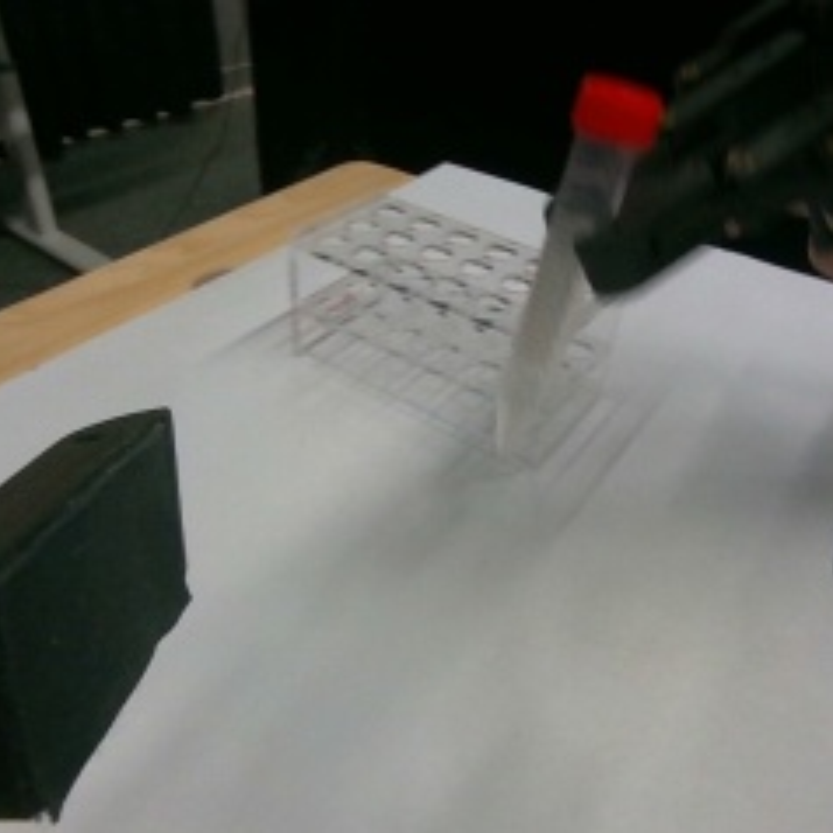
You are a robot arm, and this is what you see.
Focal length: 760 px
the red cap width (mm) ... 21
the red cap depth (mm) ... 190
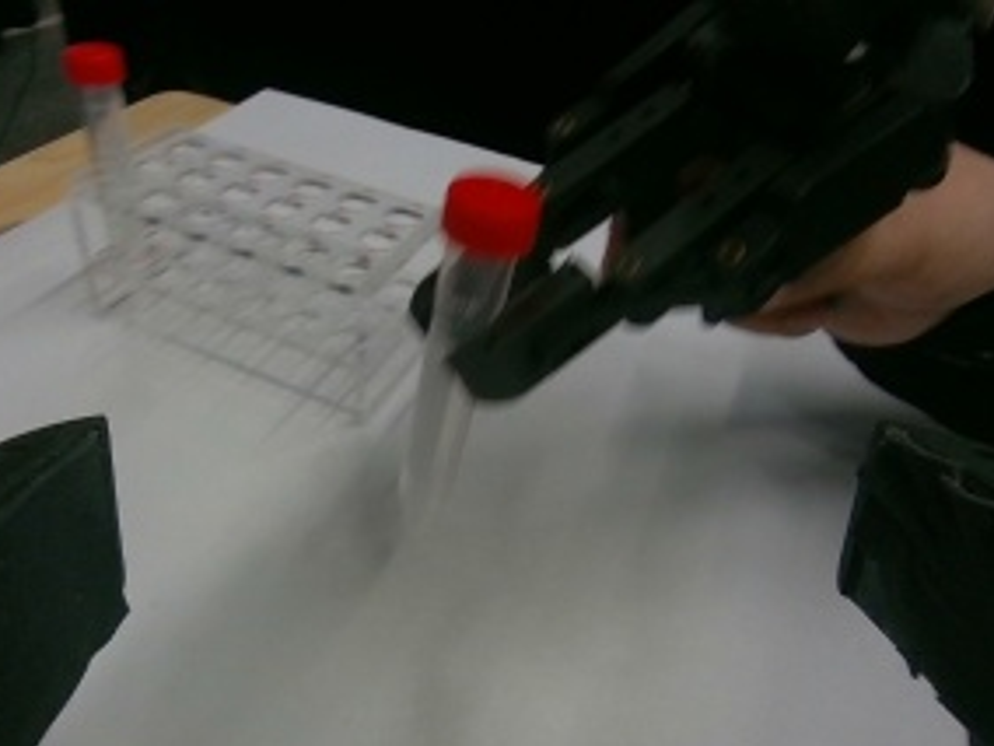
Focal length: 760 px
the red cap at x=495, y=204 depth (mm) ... 165
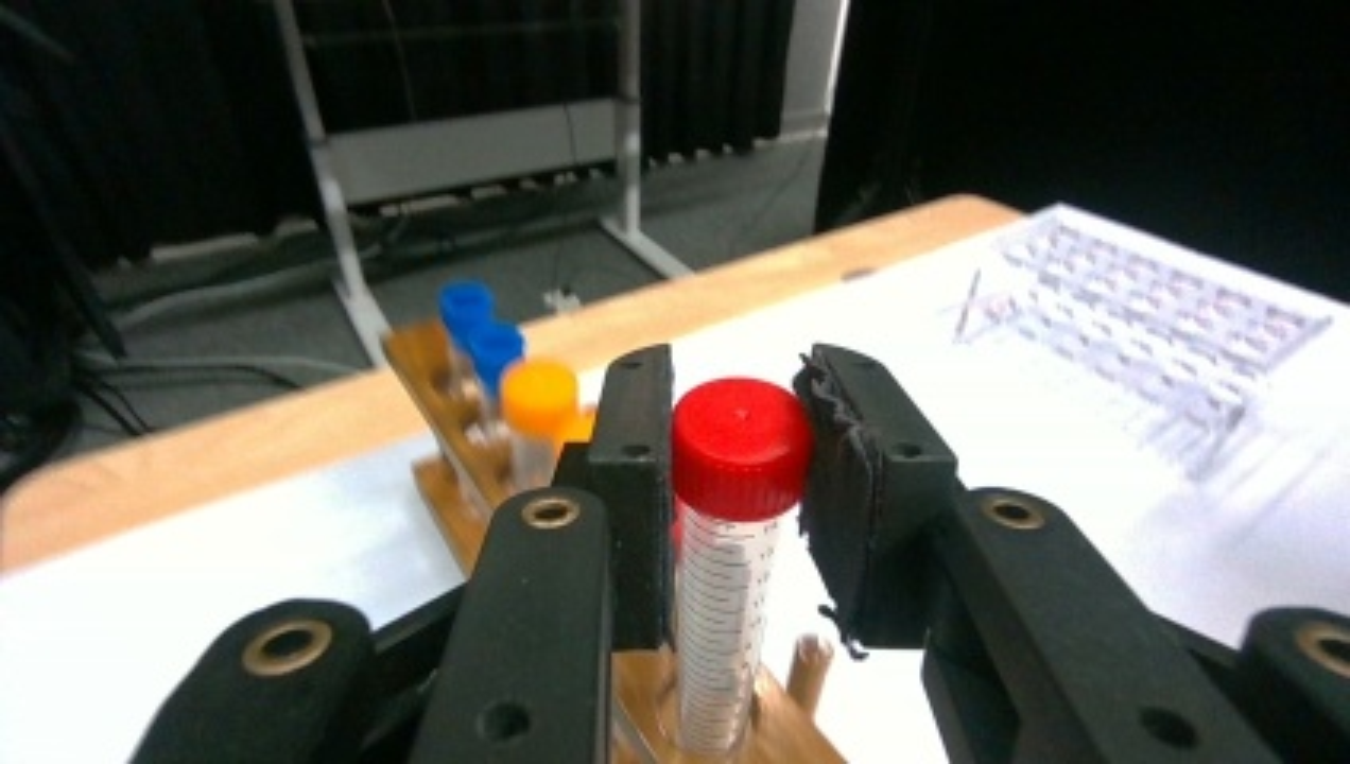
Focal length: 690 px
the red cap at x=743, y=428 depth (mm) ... 95
